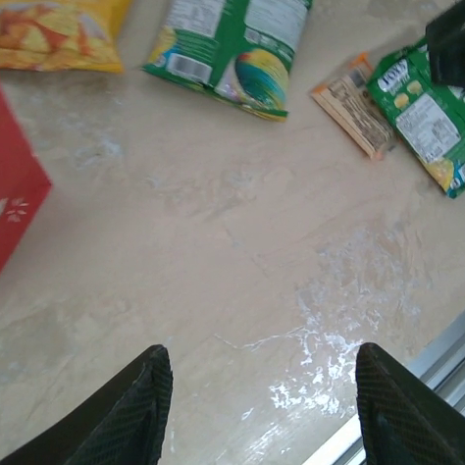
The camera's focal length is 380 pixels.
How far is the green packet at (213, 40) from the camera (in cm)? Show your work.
Physical span: about 12.2 cm
Endpoints: (162, 29), (293, 59)
Apparent span = sqrt((293 - 162)^2 + (59 - 29)^2) = 134 px
Depth = focal length * physical span / apparent span = 380 * 12.2 / 134 = 34.6 cm
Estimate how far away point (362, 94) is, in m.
0.388
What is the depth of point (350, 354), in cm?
33.6
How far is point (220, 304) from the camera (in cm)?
31.5
